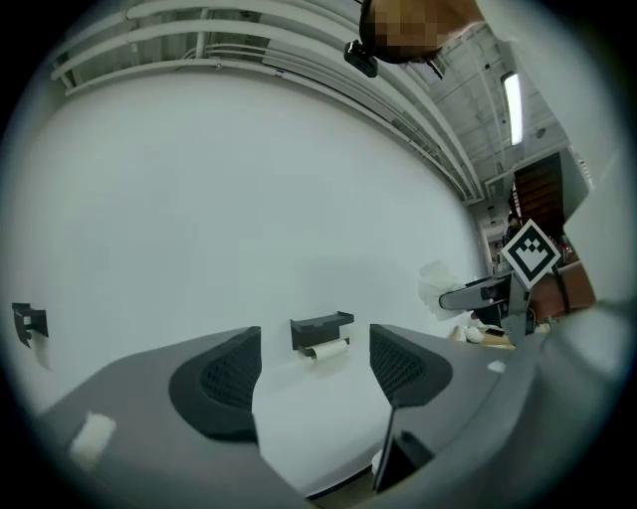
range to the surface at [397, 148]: 1125 mm
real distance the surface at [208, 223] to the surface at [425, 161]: 2282 mm
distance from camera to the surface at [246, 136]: 477 mm
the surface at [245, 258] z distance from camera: 384 mm
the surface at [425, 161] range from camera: 1487 mm
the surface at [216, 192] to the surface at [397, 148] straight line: 1499 mm
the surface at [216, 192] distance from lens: 386 mm
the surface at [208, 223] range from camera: 359 mm
